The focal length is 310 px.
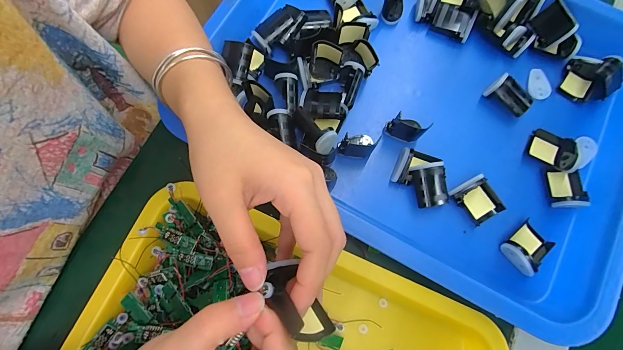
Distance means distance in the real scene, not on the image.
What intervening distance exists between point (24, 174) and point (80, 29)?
10.9 cm

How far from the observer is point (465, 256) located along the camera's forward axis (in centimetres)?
29.9

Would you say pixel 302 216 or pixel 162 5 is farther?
pixel 162 5

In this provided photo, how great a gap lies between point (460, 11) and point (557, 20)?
0.317 ft

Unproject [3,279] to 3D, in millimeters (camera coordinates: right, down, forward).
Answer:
(-218, 74, 220)

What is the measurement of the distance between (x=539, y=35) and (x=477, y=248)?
9.45 inches

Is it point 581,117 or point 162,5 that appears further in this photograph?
point 581,117

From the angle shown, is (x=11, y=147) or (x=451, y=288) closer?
(x=11, y=147)

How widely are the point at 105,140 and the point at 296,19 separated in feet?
0.705

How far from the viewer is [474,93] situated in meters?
0.337

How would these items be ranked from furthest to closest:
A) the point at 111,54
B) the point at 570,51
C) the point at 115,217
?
the point at 570,51, the point at 115,217, the point at 111,54

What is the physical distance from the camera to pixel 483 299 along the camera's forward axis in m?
0.253

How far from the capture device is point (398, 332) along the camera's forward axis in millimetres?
278

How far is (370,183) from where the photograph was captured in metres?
0.314

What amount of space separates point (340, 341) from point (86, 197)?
25.2cm

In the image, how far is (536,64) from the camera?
341mm

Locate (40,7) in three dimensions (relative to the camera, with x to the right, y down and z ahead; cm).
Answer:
(-18.0, -11.2, 20.7)

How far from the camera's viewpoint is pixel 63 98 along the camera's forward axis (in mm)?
221

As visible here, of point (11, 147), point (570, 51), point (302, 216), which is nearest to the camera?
point (302, 216)

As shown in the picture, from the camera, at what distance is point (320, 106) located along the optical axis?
0.307m

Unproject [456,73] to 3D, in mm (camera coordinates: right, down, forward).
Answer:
(161, -113, 345)

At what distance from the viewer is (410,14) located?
14.43 inches

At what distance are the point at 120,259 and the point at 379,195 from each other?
0.237 m
